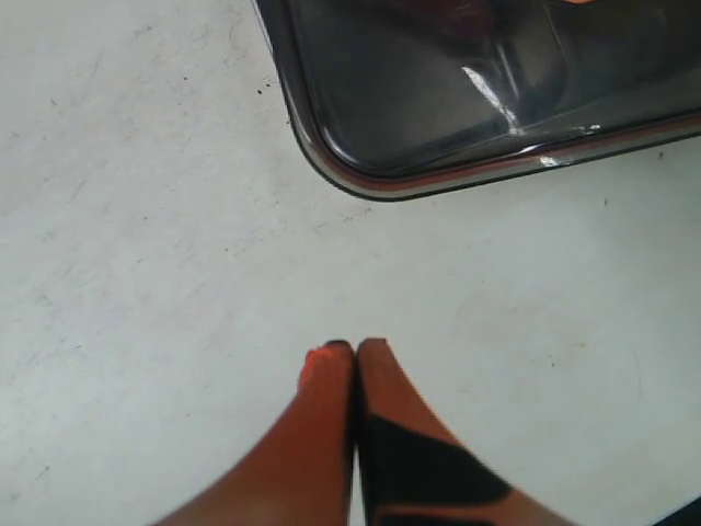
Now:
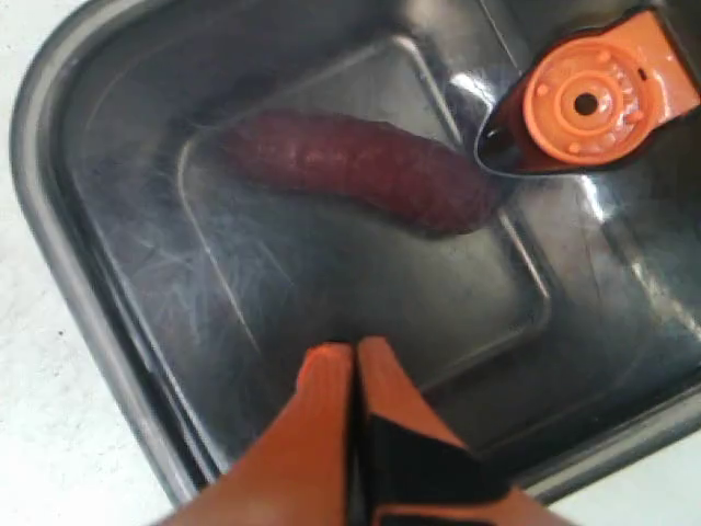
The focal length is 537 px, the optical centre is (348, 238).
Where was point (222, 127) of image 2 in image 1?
out of view
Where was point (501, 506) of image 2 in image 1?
on the gripper
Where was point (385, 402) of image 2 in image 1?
on the gripper
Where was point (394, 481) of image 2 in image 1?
on the gripper
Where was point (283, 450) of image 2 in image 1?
on the gripper
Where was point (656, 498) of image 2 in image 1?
[547, 239]
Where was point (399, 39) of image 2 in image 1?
out of view
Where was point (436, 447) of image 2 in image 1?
on the gripper
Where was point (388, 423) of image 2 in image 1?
on the gripper
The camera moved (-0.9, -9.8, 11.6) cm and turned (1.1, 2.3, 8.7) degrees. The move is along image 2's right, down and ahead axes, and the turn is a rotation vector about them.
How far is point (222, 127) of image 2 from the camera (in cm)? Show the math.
Same point in image 1: out of view, so can't triangulate
Estimated depth ~ 19.0 cm
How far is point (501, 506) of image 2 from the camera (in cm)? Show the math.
Same point in image 1: it moves with the camera, so can't triangulate
Estimated depth ~ 6.1 cm
